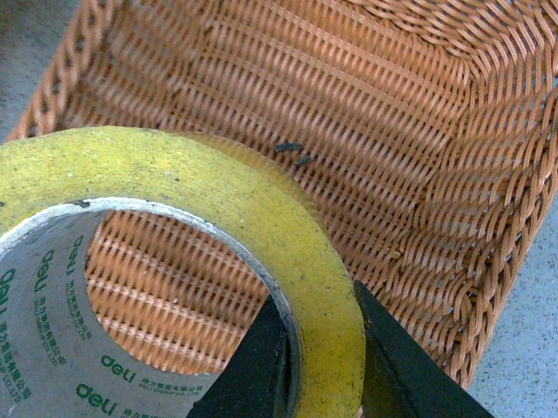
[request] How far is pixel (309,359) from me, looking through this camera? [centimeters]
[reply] 7.8 cm.
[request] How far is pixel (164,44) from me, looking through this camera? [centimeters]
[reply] 19.2 cm.
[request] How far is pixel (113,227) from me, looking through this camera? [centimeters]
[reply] 20.6 cm.
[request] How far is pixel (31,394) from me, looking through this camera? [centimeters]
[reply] 9.1 cm.
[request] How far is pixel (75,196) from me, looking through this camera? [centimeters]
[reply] 7.0 cm.
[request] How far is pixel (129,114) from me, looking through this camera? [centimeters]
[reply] 19.1 cm.
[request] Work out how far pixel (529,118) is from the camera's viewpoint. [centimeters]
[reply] The camera is 19.1 cm from pixel (529,118).
